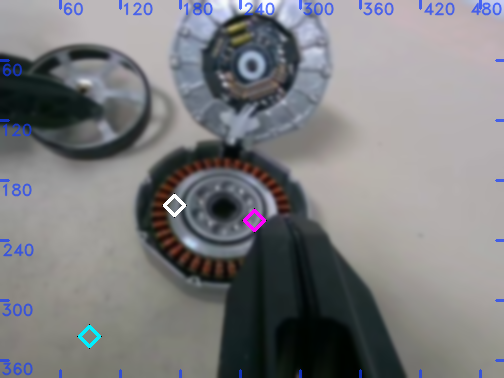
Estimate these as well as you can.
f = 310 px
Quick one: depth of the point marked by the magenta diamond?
approximately 16.5 centimetres
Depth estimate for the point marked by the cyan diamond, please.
approximately 14.3 centimetres
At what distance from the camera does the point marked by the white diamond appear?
approximately 16.4 centimetres
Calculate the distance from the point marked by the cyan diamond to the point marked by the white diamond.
approximately 7.2 centimetres
